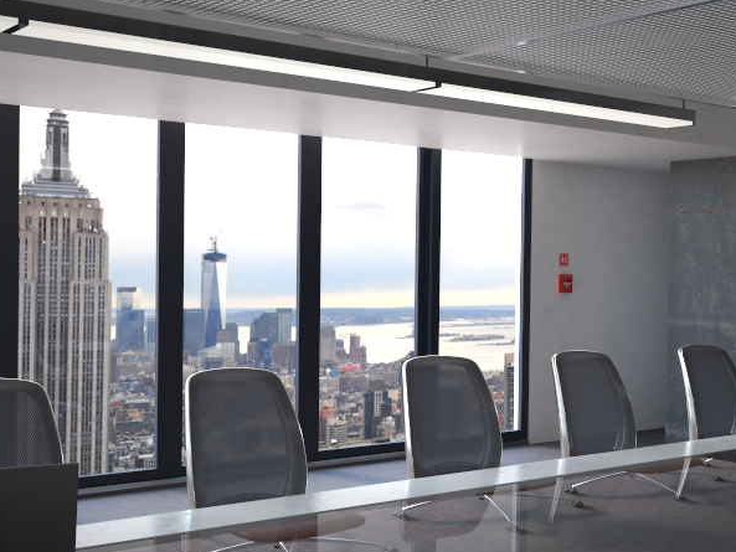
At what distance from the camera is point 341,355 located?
873 cm

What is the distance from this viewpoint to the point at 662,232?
35.5 ft

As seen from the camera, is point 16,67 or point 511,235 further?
point 511,235

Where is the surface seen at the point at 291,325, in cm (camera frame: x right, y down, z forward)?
(-58, 38, 846)

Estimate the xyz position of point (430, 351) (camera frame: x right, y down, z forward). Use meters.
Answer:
(0.52, 0.63, 9.15)

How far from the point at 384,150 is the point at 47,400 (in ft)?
18.0

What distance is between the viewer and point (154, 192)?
780 cm

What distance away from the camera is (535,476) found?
4.24 m

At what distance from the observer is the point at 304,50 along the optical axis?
16.3 feet

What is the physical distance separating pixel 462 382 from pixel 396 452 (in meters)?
4.21

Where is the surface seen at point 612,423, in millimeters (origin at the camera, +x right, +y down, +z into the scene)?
(1181, 714, 5243)

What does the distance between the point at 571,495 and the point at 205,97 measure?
3.60 meters

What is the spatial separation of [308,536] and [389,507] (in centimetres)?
47

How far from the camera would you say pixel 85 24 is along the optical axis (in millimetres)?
4378

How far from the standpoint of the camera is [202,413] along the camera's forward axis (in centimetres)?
405

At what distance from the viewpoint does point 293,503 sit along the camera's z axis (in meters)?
3.77

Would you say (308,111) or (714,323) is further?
(714,323)

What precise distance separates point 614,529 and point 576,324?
6.84 meters

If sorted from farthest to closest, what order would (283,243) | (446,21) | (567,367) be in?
(283,243)
(567,367)
(446,21)

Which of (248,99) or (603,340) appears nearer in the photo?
(248,99)

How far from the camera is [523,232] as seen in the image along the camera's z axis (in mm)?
9762

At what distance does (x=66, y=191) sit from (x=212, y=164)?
110 cm

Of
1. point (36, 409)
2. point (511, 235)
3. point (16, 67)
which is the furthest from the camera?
point (511, 235)
